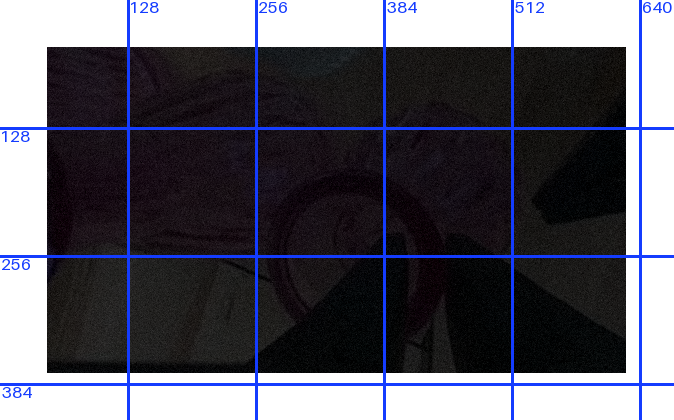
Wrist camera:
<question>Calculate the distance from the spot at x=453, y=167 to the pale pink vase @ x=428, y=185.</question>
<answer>9 mm</answer>
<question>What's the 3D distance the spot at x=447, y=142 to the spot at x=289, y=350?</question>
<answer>97 mm</answer>
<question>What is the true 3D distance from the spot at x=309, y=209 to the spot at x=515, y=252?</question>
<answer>163 mm</answer>
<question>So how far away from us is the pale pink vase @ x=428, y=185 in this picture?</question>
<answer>144 mm</answer>
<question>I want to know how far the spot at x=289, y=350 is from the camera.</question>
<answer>64 mm</answer>
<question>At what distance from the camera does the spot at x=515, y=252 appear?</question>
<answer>254 mm</answer>
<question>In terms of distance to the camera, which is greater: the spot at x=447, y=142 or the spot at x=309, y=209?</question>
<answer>the spot at x=447, y=142</answer>
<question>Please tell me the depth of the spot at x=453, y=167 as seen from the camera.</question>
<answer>146 mm</answer>
